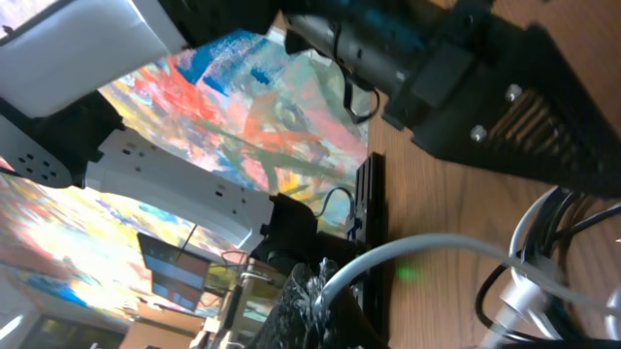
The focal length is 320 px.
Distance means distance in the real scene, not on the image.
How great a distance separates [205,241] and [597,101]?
179.0 cm

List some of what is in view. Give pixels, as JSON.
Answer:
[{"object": "white cable", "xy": [438, 240]}]

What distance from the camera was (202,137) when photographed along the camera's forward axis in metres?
1.14

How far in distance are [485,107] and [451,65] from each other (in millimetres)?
23

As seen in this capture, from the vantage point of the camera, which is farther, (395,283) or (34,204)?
(34,204)

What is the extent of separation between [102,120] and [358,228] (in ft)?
1.14

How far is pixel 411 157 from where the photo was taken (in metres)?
0.45

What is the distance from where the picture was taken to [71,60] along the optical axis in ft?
0.71

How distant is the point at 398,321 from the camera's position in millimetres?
344

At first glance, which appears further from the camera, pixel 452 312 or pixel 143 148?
pixel 143 148

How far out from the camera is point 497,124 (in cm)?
13.8

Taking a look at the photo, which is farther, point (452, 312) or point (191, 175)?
point (191, 175)

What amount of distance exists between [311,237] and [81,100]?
293 mm

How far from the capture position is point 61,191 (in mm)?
1704

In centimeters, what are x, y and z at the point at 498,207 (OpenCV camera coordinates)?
(16.6, 3.0, 27.2)

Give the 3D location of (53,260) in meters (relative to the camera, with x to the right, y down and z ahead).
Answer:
(-2.131, 0.733, 2.619)

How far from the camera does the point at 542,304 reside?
0.648ft

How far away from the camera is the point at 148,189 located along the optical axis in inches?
13.43
